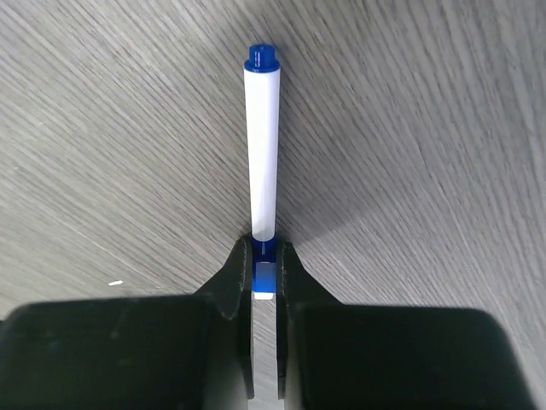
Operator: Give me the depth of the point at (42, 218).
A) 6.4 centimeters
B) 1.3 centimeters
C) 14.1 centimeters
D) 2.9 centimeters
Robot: C)
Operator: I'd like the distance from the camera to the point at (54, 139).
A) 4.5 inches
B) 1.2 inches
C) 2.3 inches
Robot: A)
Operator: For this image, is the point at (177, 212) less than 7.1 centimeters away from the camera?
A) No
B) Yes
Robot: A)
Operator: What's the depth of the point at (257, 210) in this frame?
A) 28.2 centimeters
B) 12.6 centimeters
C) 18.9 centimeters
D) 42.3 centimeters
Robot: B)
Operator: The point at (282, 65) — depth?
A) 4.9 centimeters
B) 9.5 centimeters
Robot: B)
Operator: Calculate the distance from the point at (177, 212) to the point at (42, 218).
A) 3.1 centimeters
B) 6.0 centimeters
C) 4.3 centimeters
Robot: B)
